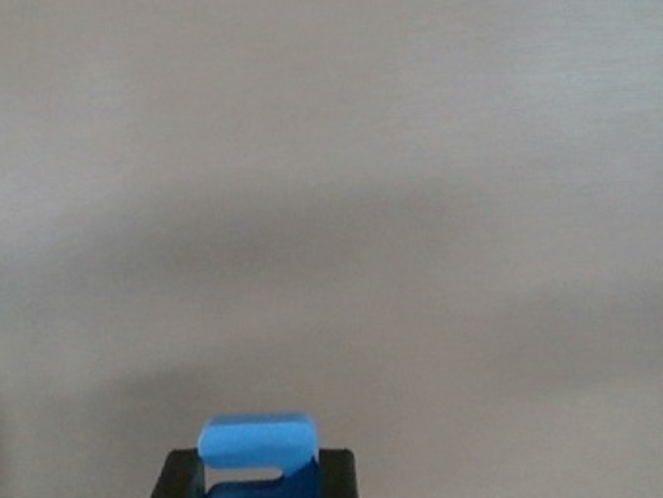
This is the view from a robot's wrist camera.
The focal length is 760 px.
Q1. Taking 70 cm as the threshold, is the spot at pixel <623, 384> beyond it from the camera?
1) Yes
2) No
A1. 2

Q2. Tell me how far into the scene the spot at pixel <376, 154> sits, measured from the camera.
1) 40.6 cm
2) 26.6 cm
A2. 2

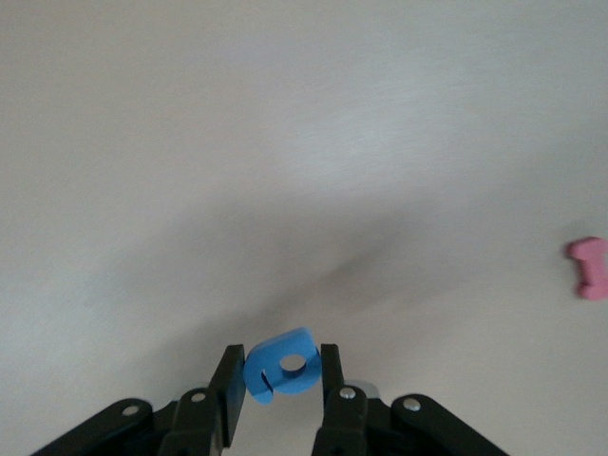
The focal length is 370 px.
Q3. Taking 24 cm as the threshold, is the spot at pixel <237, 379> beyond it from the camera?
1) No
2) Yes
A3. 1

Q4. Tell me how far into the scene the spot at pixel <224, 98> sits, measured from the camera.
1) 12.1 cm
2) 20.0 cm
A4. 2

